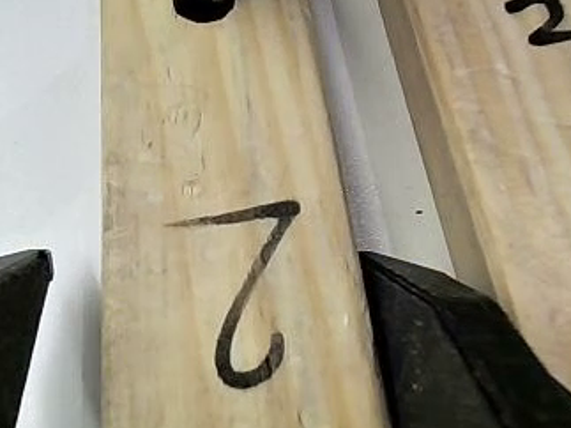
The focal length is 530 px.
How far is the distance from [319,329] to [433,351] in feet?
0.059

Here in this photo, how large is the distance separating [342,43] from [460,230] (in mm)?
51

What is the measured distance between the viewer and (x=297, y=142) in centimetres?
9.4

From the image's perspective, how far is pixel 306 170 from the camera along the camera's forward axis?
9.3 centimetres

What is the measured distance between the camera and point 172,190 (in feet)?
0.296

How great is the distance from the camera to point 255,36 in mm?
101

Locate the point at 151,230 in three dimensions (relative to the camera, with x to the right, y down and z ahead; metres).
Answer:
(-0.023, 0.003, 0.088)

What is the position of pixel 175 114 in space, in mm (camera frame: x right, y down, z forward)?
(-20, -18, 95)

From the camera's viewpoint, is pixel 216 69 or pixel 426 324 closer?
pixel 426 324

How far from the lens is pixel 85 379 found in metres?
0.095

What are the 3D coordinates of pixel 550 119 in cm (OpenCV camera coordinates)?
(4.5, -1.6, 10.0)

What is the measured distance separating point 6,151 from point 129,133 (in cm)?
3.2

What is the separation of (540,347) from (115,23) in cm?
9.1

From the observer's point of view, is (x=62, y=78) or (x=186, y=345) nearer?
(x=186, y=345)

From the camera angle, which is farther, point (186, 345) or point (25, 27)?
point (25, 27)

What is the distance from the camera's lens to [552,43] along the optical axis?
10.5 centimetres

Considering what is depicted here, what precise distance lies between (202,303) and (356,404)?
27 mm

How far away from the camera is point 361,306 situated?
0.279 ft

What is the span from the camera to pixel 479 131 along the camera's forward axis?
0.098 m

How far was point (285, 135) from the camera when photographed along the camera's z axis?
0.311 ft
